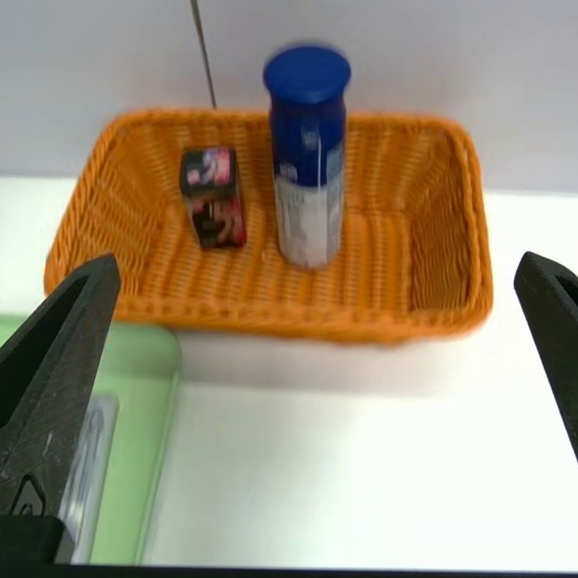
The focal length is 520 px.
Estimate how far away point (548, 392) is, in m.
0.37
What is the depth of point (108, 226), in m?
0.41
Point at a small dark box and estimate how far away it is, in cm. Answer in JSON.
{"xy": [211, 191], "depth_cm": 38.2}
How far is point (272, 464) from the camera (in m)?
0.36
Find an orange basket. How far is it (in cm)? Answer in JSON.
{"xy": [400, 290], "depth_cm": 41.4}
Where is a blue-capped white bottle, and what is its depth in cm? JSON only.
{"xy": [307, 73], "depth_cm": 29.3}
